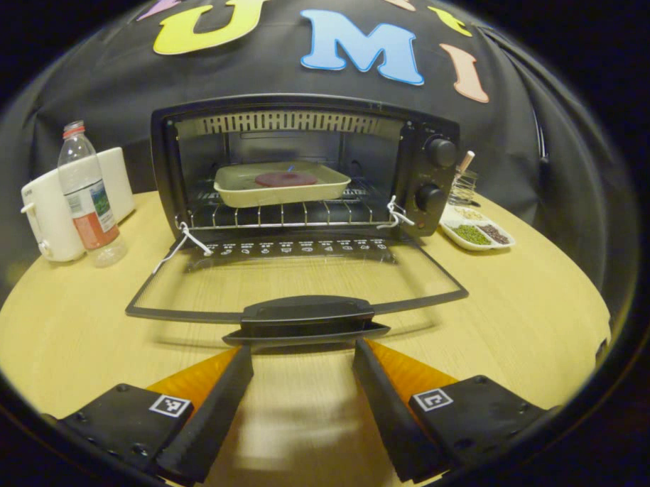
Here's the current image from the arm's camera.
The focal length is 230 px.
Looking at this photo, is the spot at pixel (408,113) or the spot at pixel (128,265) farther from where the picture was taken? Reply in plain English. Answer: Measured from the camera, the farther of the spot at pixel (408,113) and the spot at pixel (128,265) is the spot at pixel (128,265).
Which of the two, the spot at pixel (407,265) or the spot at pixel (199,349), is further from the camera? Reply in plain English. Answer: Comparing how far the spot at pixel (407,265) and the spot at pixel (199,349) are from the camera, the farther is the spot at pixel (407,265).
camera to the spot at pixel (428,158) longer than camera to the spot at pixel (161,250)? Answer: no
Distance of the spot at pixel (436,260) from camera < 13 centimetres? Answer: no
How distant is the spot at pixel (199,349) from the spot at pixel (436,260)? Reply in plain English. Answer: The direct distance between the spot at pixel (436,260) and the spot at pixel (199,349) works out to 31.5 centimetres.
If you stretched a string from the spot at pixel (161,250) straight to the spot at pixel (407,265), how long would it be? Reply in plain English. Answer: Between the spot at pixel (161,250) and the spot at pixel (407,265), the distance is 35.3 centimetres.
